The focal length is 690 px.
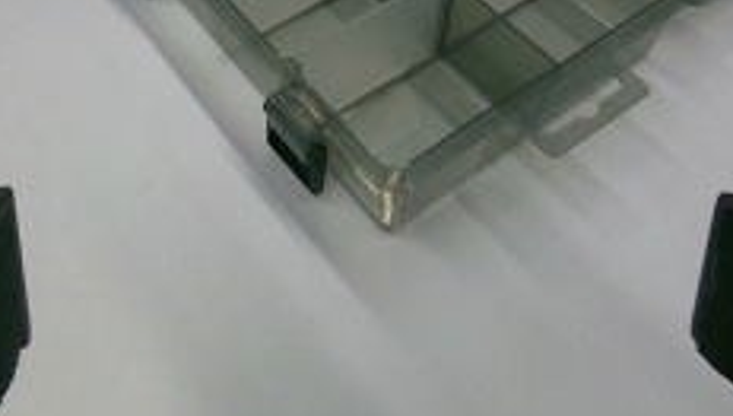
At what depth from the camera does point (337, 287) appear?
0.217 m

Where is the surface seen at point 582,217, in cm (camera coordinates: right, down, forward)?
(6.9, 0.3, 23.2)

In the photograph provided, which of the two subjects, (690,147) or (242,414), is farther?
(690,147)

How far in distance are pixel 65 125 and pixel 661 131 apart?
213 mm

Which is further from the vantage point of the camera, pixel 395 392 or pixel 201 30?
pixel 201 30

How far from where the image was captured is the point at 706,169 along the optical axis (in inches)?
9.55

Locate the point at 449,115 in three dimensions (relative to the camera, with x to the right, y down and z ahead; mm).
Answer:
(28, -33, 247)

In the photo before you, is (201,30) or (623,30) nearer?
(623,30)

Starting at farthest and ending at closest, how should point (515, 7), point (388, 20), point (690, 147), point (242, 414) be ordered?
1. point (515, 7)
2. point (690, 147)
3. point (388, 20)
4. point (242, 414)

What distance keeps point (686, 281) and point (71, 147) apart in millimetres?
208

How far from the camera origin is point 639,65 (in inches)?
10.36

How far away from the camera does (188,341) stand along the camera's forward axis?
206 mm

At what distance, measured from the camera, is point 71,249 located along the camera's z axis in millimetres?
219

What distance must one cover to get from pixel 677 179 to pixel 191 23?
186 millimetres

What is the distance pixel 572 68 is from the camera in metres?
0.209

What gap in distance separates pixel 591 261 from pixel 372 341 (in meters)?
0.074

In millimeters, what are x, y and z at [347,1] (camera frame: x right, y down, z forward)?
(-8, -83, 273)

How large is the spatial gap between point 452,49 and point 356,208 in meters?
0.069

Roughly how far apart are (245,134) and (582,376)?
133mm

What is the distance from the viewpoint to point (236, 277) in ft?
0.711

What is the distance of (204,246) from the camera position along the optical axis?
0.726 ft

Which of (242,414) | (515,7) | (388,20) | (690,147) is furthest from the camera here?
(515,7)

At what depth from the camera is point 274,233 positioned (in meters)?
0.225
